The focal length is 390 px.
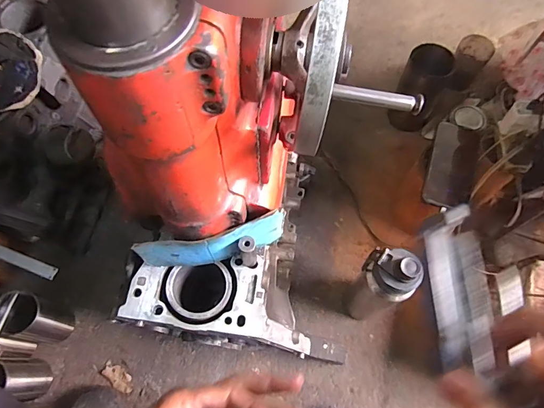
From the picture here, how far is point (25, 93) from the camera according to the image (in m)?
0.66

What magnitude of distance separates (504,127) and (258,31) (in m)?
0.59

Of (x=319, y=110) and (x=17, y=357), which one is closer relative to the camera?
(x=319, y=110)

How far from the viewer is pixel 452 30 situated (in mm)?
1092

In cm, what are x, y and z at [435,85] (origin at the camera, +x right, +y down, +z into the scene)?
(34.5, -24.8, 87.2)

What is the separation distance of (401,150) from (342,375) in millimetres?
510

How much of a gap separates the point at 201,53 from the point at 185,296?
514mm

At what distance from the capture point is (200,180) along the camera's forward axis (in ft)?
1.19

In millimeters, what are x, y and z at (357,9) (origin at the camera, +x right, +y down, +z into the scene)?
(229, -518, 1118)

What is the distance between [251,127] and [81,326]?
2.025 feet

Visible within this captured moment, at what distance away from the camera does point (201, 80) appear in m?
0.25

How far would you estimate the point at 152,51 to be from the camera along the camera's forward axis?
0.22 meters

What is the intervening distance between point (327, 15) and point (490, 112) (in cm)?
77.8

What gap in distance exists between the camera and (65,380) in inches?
28.39

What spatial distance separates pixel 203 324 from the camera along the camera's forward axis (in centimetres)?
50.7

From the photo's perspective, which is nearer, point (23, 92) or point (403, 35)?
point (23, 92)

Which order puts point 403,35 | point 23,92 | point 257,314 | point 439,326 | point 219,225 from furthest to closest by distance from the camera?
1. point 403,35
2. point 23,92
3. point 257,314
4. point 219,225
5. point 439,326

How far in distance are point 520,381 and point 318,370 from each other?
21.66 inches

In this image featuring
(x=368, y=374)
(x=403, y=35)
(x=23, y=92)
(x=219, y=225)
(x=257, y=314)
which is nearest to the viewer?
(x=219, y=225)

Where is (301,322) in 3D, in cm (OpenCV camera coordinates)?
(5.9, 23.8, 77.2)

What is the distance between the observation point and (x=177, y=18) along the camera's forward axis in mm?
232

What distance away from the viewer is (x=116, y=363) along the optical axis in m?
0.73
